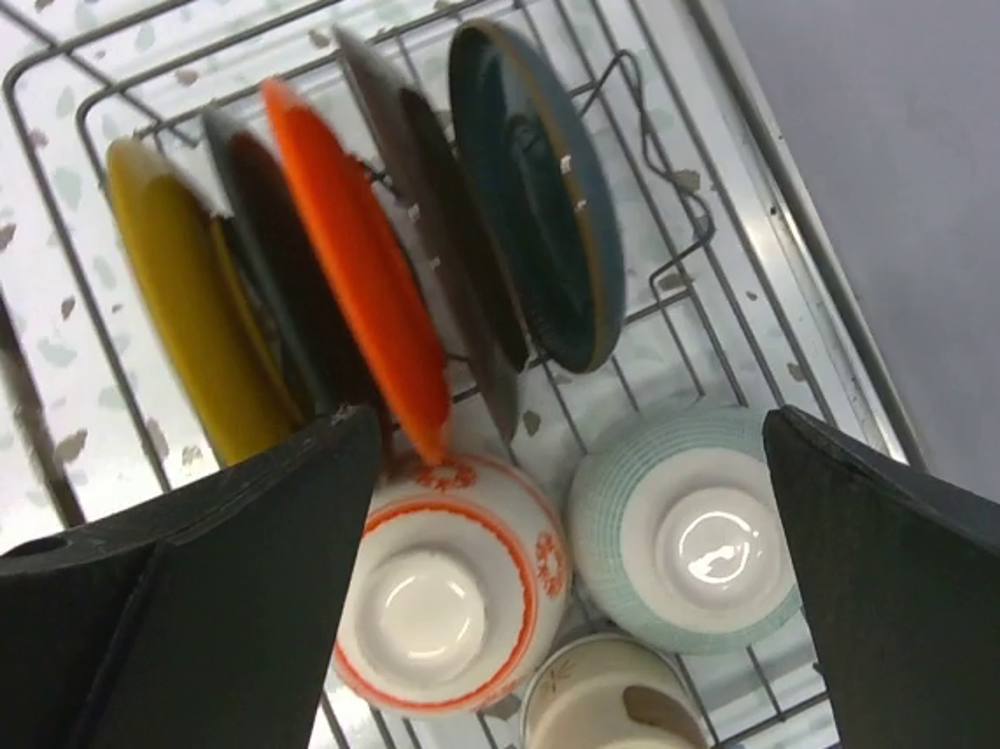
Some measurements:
Is more or less of the rack seen at (725, 310) found on the photo's right half than on its left half?

more

Hit the rack seen at (725, 310) from its left side, as seen in the image: would it move toward the picture's middle?

no

